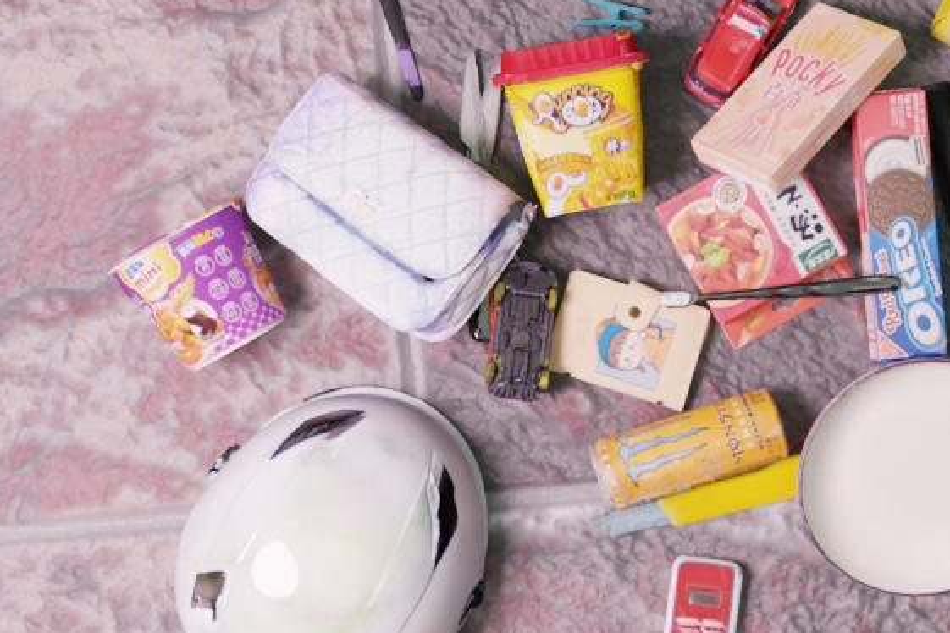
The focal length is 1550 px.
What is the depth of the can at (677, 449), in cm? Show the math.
Edges: (597, 476), (782, 421)
Actual span ≈ 14.7 cm
Span in pixels = √((782 - 597)² + (476 - 421)²) = 193 px
Depth = focal length · actual span / span in pixels = 1550 · 14.7 / 193 = 118.1 cm
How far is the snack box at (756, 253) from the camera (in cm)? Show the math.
Edges: (712, 174), (795, 317)
Actual span ≈ 12.7 cm
Span in pixels = √((795 - 712)² + (317 - 174)²) = 165 px
Depth = focal length · actual span / span in pixels = 1550 · 12.7 / 165 = 119.3 cm
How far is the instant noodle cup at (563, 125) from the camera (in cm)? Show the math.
Edges: (574, 39), (574, 212)
Actual span ≈ 13.0 cm
Span in pixels = 212 - 39 = 173 px
Depth = focal length · actual span / span in pixels = 1550 · 13.0 / 173 = 116.5 cm
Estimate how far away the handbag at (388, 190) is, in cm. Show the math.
Edges: (276, 129), (492, 286)
Actual span ≈ 19.8 cm
Span in pixels = √((492 - 276)² + (286 - 129)²) = 267 px
Depth = focal length · actual span / span in pixels = 1550 · 19.8 / 267 = 114.9 cm
